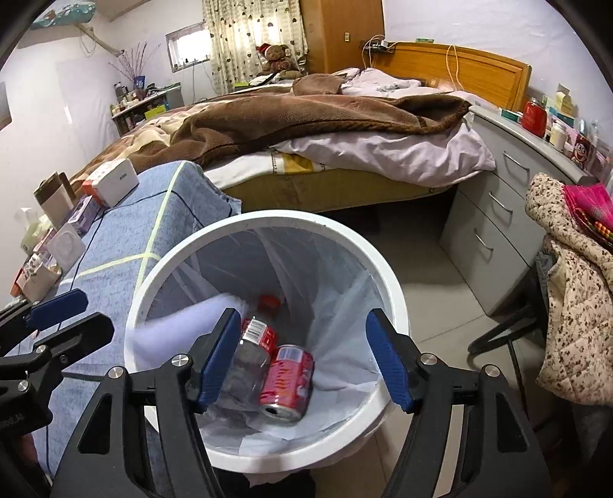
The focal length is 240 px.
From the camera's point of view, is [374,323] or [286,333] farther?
[286,333]

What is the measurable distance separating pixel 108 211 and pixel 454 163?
819 millimetres

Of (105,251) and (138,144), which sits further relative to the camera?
(138,144)

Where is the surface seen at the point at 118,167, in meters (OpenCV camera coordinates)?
(-0.353, -0.170, 0.333)

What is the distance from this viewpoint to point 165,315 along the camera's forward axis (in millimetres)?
206

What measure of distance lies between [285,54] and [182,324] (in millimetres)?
2598

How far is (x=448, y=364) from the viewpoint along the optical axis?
53.4 cm

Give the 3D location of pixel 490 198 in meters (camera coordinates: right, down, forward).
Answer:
(0.546, -0.164, 0.505)

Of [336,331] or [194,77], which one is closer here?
[336,331]

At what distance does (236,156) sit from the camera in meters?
0.630

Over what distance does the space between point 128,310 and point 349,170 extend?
57.2 centimetres

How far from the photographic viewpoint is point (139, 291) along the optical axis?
0.619 feet

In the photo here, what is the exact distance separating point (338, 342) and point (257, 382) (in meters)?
0.103

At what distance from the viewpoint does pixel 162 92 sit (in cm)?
155.5

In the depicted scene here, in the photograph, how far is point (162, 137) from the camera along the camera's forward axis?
68.5 cm

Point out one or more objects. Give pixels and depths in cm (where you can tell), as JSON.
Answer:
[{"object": "crushed clear plastic bottle", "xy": [249, 364]}, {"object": "round white plastic bin", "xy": [387, 284], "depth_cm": 17.4}, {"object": "red metal drink can", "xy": [287, 382], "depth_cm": 22.5}]

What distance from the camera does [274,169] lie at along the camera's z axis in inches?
22.81

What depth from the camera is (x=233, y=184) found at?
576mm
